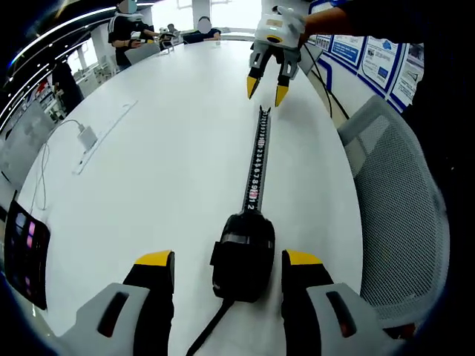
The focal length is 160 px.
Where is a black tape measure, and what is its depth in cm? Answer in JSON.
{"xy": [243, 254], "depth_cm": 10.0}
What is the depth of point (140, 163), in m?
0.251
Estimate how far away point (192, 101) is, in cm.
36.3
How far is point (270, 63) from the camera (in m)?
0.615
